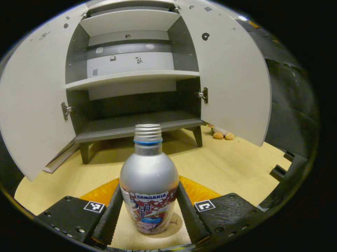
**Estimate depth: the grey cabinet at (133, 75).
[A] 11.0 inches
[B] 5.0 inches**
A

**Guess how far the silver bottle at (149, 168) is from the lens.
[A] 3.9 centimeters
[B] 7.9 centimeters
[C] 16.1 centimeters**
B

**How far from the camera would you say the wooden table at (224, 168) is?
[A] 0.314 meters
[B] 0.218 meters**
A

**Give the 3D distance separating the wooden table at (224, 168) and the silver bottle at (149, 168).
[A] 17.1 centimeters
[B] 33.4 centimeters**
B

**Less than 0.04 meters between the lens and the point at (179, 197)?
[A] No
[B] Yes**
A

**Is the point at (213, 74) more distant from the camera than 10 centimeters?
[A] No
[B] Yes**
B

